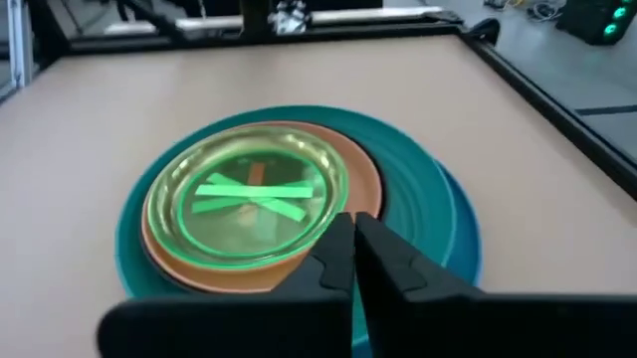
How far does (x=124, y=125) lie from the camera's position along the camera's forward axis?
0.404 m

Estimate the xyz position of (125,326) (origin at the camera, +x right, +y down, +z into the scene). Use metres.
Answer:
(-0.021, 0.016, 0.035)

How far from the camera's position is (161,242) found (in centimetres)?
22.1

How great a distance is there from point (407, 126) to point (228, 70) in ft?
0.980

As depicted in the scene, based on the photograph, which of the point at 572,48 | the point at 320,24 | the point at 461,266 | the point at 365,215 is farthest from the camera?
the point at 572,48

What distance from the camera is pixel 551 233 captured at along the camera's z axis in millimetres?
270

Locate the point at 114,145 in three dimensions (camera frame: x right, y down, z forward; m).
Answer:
(-0.235, -0.037, 0.374)

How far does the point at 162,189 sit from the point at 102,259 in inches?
3.02

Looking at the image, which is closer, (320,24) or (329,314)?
(329,314)

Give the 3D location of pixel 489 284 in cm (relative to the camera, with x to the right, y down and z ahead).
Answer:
(12.7, 7.9, 23.7)

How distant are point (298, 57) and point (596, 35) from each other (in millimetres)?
3075

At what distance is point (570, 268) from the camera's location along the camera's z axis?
245 millimetres

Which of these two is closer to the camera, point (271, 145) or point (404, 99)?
point (271, 145)

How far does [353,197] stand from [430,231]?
0.204 feet

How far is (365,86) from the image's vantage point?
45.9 cm

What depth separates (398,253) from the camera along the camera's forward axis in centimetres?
7.4

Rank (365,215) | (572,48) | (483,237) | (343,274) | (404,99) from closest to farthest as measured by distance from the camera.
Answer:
1. (343,274)
2. (365,215)
3. (483,237)
4. (404,99)
5. (572,48)

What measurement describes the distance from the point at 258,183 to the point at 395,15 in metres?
0.522

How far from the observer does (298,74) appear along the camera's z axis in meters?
0.494

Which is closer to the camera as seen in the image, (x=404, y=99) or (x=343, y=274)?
(x=343, y=274)

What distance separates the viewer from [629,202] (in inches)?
11.40

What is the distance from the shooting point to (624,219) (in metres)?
0.277

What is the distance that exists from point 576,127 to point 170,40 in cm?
61.9
